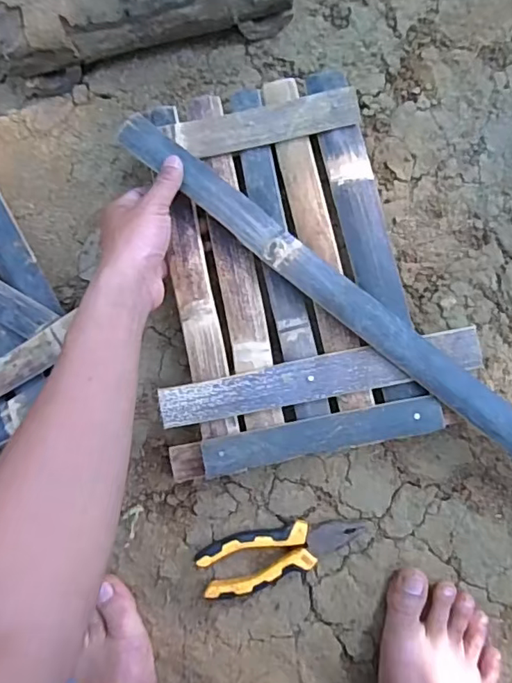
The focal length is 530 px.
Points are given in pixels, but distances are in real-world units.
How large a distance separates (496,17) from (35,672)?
25.78 inches

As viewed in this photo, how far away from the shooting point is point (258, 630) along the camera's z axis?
506 mm

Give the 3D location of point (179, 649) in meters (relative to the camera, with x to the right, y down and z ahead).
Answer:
(-0.072, 0.291, 0.516)

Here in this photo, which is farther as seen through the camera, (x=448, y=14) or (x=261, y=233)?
(x=448, y=14)

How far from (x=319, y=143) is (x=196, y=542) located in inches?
15.51

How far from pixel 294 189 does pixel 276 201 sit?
0.021 meters

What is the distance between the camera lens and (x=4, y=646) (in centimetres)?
26.4

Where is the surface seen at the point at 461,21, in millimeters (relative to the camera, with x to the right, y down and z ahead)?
(209, -326, 523)

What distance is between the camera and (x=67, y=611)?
0.298 meters

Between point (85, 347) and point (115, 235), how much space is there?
0.102m

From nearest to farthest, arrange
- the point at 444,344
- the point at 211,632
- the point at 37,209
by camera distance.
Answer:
the point at 444,344 → the point at 211,632 → the point at 37,209

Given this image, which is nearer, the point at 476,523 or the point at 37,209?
the point at 476,523

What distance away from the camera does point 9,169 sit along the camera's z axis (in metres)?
0.569

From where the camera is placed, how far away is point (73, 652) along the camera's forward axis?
0.303 metres

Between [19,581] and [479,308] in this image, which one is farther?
[479,308]

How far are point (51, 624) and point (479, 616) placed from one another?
375 mm

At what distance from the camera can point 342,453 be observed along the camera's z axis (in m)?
0.500

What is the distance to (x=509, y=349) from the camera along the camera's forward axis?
0.501m

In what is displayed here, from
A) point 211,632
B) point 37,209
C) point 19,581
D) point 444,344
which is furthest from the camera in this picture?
point 37,209

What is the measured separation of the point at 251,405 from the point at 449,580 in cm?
23.9

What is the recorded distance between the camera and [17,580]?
283 millimetres

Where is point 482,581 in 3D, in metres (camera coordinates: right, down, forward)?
(0.205, 0.216, 0.489)

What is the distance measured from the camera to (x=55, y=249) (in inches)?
21.88
